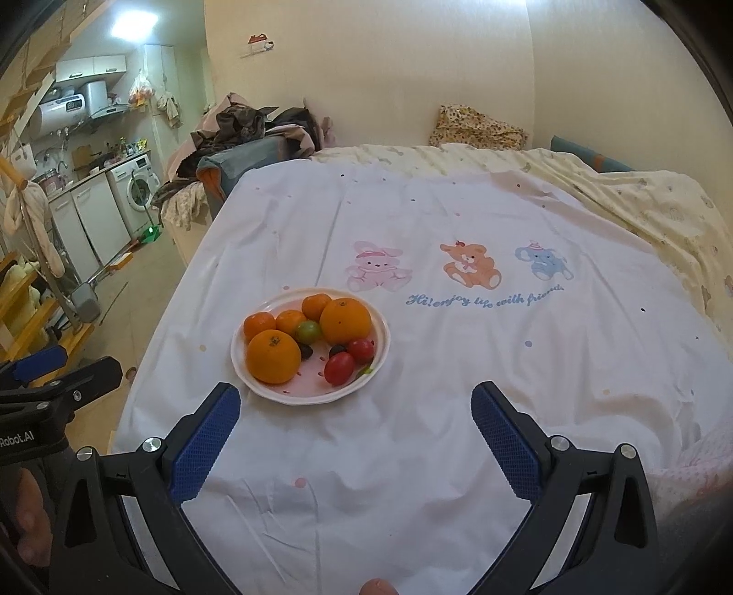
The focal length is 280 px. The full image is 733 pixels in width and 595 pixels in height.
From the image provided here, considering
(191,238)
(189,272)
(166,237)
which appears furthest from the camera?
(166,237)

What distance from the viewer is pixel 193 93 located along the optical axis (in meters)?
2.297

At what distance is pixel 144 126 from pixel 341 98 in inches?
92.32

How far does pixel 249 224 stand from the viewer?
1.832ft

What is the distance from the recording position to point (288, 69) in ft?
3.992

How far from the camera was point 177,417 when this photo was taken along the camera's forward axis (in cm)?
25.8

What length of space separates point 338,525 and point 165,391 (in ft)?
0.824

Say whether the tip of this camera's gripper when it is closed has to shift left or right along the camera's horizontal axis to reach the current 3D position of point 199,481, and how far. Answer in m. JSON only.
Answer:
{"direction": "left", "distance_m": 0.051}

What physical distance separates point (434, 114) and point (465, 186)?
101.9 cm

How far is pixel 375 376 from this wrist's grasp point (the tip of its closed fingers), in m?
0.194

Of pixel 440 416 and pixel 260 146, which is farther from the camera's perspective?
pixel 260 146

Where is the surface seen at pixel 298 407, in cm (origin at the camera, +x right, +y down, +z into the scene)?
(-6.1, 11.1, 28.7)

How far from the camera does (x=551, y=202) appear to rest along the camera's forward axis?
64.8 cm

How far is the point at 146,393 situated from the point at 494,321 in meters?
0.474

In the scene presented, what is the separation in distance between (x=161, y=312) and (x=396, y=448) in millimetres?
1457

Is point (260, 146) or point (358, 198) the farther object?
point (260, 146)

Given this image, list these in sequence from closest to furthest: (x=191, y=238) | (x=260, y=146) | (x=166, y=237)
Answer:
(x=260, y=146) < (x=191, y=238) < (x=166, y=237)

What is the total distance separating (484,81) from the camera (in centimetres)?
120.6

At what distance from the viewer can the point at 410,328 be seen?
36.5 cm

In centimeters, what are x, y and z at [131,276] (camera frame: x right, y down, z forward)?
(-166.7, -21.0, 161.6)

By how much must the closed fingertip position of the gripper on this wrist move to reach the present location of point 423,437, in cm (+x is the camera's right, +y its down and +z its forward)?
(6.5, 9.3, 11.9)

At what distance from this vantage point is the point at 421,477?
0.672ft

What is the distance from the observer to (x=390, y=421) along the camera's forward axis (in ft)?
0.883

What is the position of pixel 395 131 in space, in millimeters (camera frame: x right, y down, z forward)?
(243, -1045, 1469)

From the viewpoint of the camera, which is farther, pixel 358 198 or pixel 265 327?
pixel 358 198

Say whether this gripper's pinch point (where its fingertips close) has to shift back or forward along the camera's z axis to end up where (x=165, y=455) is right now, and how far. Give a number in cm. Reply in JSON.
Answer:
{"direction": "back", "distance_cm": 7.0}

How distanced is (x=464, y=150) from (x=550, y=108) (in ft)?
3.076
